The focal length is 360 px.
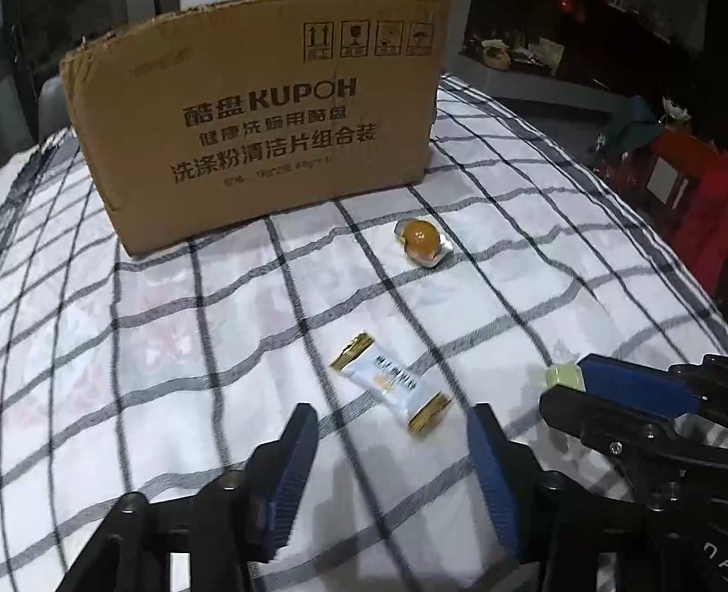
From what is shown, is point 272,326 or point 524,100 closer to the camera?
point 272,326

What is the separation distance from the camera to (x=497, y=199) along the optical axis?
279 mm

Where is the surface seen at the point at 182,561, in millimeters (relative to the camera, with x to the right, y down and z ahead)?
(-84, 114, 114)

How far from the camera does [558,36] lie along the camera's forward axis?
1856mm

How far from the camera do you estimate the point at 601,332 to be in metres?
0.195

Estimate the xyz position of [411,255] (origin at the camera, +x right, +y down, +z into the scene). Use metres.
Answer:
(0.030, -0.025, 0.226)

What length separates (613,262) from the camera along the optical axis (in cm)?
24.0

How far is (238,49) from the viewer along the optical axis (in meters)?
0.153

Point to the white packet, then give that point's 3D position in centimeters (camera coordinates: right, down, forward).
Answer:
[390,387], at (1.2, 4.2, 16.3)

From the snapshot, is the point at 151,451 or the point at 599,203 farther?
the point at 599,203

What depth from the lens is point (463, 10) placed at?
6.076 feet

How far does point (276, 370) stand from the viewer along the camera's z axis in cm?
17.8

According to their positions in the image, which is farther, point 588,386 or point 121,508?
point 588,386

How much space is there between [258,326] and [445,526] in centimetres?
13.9

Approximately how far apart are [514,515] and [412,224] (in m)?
0.192

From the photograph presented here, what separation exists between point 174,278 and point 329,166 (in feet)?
0.419

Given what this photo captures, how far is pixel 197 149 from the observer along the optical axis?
18.8 cm

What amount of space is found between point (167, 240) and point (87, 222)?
0.128 metres
